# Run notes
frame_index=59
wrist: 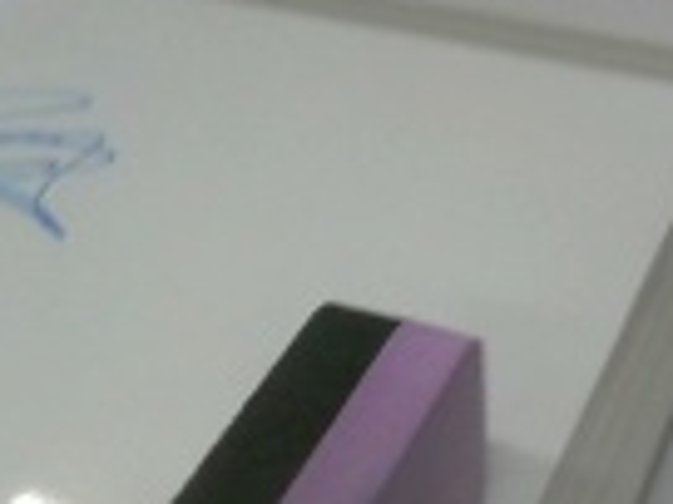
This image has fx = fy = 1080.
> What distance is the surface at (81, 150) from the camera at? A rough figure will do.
around 0.32m
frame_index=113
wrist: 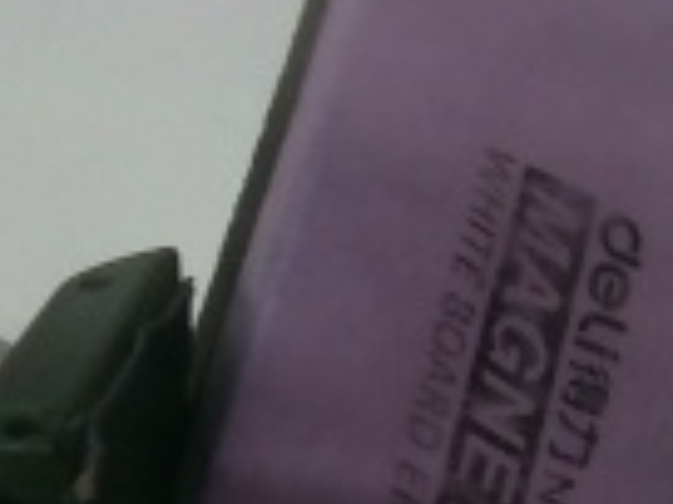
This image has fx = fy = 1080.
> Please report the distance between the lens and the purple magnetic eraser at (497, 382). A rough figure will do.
around 0.09m
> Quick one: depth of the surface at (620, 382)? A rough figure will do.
around 0.09m
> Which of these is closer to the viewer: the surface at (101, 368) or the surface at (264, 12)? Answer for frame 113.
the surface at (101, 368)
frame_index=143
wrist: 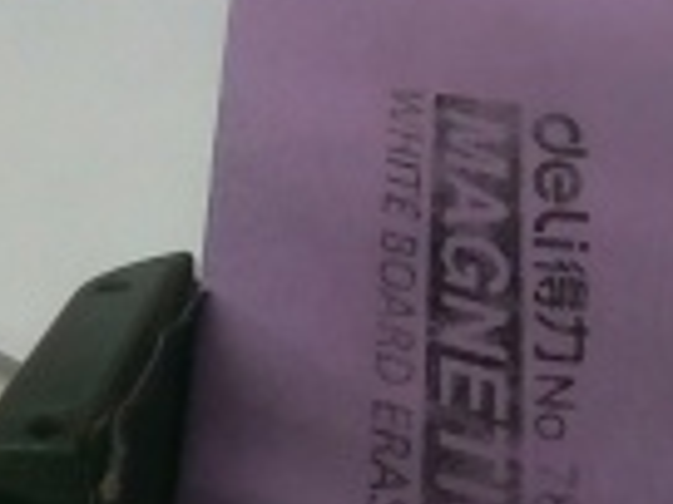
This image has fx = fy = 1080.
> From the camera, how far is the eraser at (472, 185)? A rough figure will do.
around 0.10m
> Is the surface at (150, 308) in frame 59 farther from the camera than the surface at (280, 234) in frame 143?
yes
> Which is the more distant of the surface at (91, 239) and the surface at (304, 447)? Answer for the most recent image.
the surface at (91, 239)
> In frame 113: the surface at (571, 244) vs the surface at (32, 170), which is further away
the surface at (32, 170)
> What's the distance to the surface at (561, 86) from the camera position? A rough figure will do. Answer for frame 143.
around 0.10m
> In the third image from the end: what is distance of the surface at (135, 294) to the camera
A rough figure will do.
around 0.27m
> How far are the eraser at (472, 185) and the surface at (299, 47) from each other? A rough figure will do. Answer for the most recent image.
around 0.02m
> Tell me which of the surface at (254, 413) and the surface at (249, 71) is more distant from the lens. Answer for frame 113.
the surface at (249, 71)
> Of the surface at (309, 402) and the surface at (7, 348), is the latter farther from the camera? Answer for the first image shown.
yes
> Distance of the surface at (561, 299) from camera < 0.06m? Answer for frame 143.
no
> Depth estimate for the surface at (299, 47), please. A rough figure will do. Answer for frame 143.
around 0.11m
